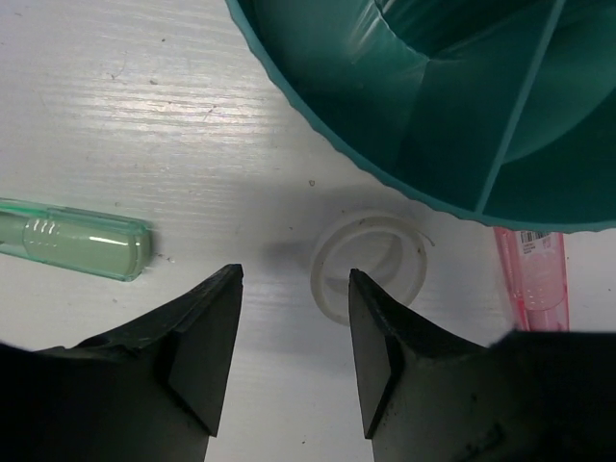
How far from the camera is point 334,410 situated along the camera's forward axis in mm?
201

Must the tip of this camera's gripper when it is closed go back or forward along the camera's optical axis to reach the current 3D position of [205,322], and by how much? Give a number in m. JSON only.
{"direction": "back", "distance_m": 0.050}

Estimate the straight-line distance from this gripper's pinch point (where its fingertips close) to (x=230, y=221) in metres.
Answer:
0.04

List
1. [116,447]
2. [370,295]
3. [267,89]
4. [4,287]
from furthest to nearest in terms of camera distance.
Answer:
[4,287]
[267,89]
[370,295]
[116,447]

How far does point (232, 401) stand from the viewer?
0.20 metres

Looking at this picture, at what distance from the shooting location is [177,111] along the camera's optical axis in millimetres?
158

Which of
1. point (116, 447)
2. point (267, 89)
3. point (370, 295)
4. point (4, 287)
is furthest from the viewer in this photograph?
point (4, 287)

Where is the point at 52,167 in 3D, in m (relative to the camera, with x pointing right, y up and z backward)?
(-0.111, 0.029, -0.163)

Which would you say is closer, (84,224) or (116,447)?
(116,447)

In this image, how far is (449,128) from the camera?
0.10 metres

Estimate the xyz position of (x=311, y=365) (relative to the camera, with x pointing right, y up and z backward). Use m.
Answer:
(0.002, -0.067, -0.193)

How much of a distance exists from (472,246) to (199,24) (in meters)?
0.15

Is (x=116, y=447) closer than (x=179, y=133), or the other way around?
(x=116, y=447)

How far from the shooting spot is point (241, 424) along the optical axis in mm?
202

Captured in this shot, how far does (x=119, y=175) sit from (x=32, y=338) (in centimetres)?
9.7

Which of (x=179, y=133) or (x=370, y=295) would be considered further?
(x=179, y=133)

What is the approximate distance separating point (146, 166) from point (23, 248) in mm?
65

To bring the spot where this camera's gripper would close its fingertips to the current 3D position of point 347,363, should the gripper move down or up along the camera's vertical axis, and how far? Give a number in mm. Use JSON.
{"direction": "down", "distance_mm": 49}

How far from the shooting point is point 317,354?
192mm

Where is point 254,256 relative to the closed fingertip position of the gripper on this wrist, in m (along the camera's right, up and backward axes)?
(-0.019, 0.006, -0.027)

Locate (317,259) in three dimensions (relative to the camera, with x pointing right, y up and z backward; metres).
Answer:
(0.004, -0.011, -0.173)

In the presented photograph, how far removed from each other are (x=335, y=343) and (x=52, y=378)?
0.15m

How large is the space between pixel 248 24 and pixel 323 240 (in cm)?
11.6

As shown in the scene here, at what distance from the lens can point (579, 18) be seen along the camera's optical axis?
130 mm

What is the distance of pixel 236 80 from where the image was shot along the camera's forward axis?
15.5 cm

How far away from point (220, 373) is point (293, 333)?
0.07m

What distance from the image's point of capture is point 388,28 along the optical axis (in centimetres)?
13.5
